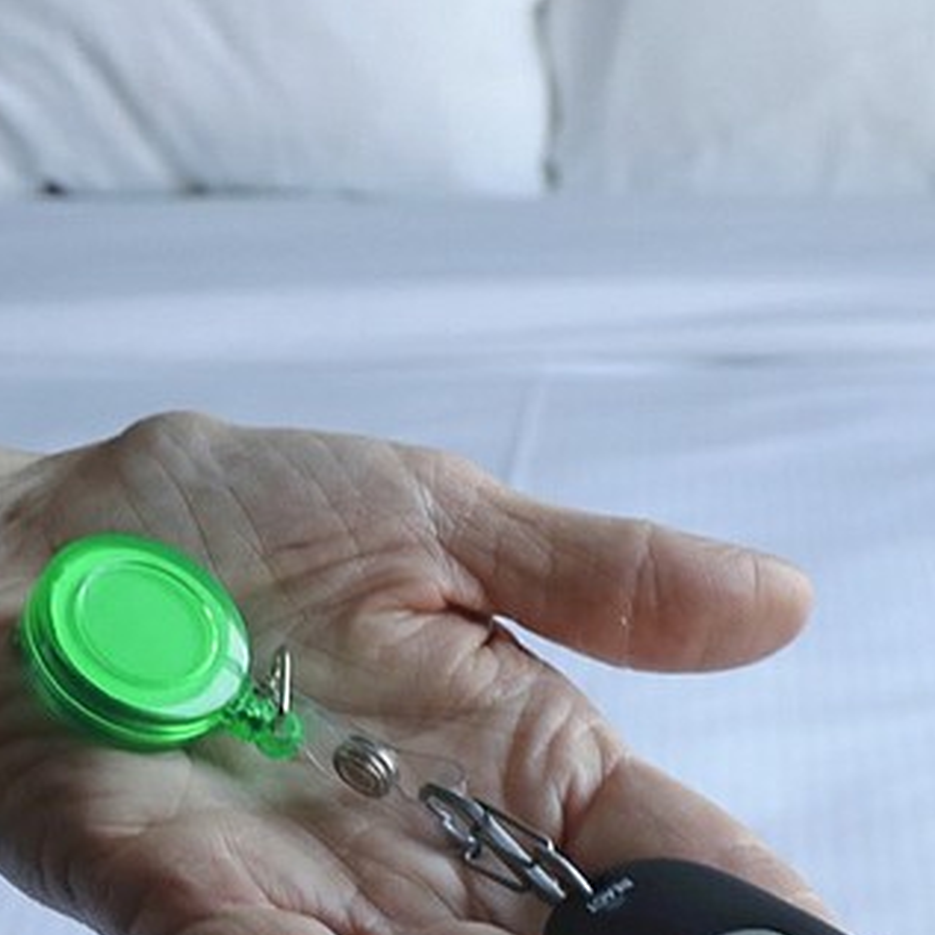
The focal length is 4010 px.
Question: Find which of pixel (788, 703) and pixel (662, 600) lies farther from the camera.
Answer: pixel (788, 703)

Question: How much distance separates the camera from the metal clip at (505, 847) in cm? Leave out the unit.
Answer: 61.4

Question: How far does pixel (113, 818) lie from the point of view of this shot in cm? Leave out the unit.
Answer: 59.5

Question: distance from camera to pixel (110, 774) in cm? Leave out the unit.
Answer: 60.6

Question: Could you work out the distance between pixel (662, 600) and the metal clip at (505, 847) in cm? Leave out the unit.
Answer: 4.7

